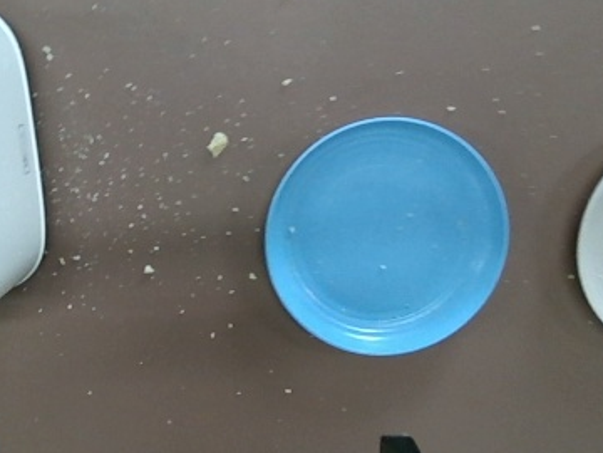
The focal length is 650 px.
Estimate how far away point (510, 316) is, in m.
0.563
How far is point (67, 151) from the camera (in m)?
0.538
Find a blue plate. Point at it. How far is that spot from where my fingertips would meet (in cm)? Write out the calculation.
Where the fingertips would meet: pixel (190, 451), depth ≈ 16.4 cm
Blue plate: pixel (387, 222), depth ≈ 54.1 cm
Ahead = object depth - fingertip depth = 54.1 - 16.4 = 37.7 cm
Right of the fingertips ≈ 14.0 cm
Down from the fingertips ≈ -4.8 cm
Distance = √(ahead² + right² + down²) = √(37.7² + 14.0² + (-4.8)²) = 40.5 cm
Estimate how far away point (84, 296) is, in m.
0.560
